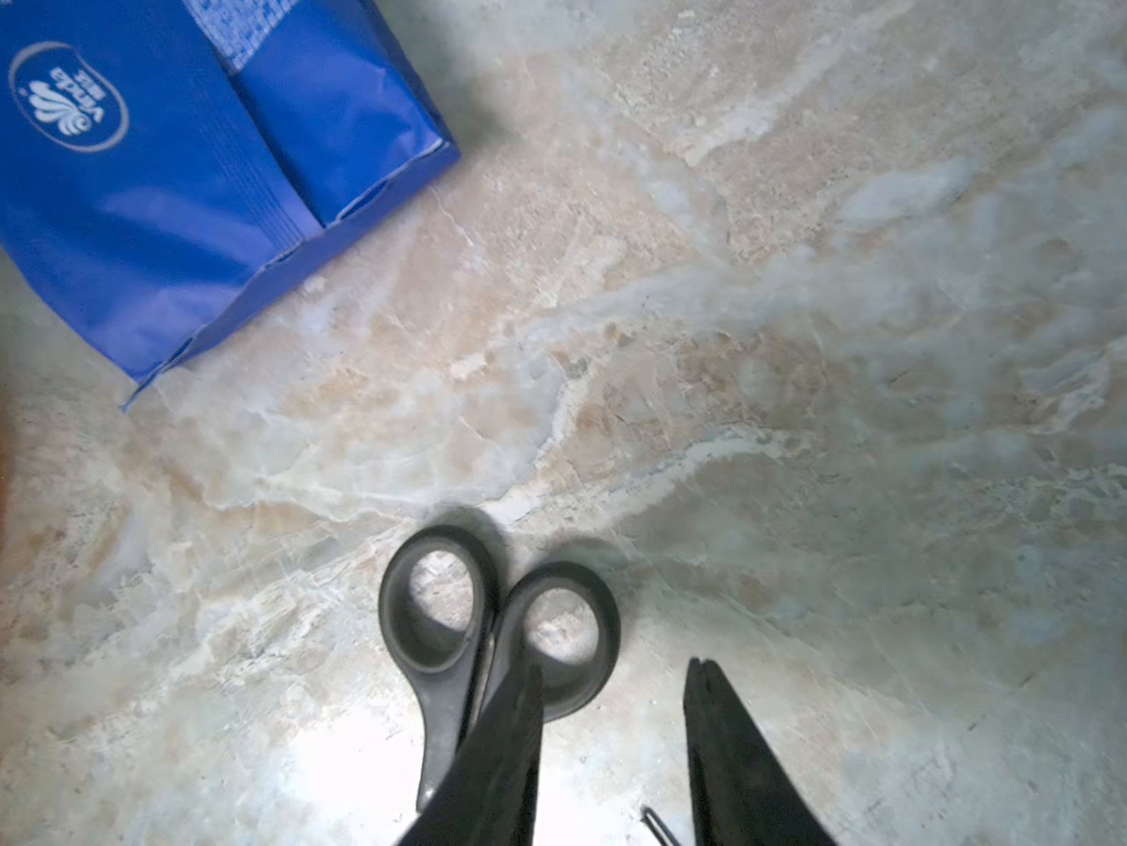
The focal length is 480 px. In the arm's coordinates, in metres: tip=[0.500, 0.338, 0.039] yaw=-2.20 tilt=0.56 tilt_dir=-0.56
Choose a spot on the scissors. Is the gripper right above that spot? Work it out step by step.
Scissors: pixel (440, 665)
Where the gripper would land: (611, 636)
Offset right in the image: about -0.045 m
Offset up in the image: about -0.008 m
Image right, in the arm's axes = (cos(yaw), sin(yaw)) = (cos(-2.20), sin(-2.20)) = (-0.589, -0.808)
Image up, in the arm's axes = (-sin(yaw), cos(yaw)) = (0.808, -0.589)
Move = offset right * image right + offset up * image up = -0.045 * (-0.589, -0.808) + (-0.008) * (0.808, -0.589) = (0.020, 0.041) m
Goal = tip + move = (0.500, 0.338) + (0.020, 0.041) = (0.520, 0.379) m
Distance to move = sqrt(0.020^2 + 0.041^2) = 0.046 m
Lined up (within 0.02 m)? 0.046 >= 0.02, so no
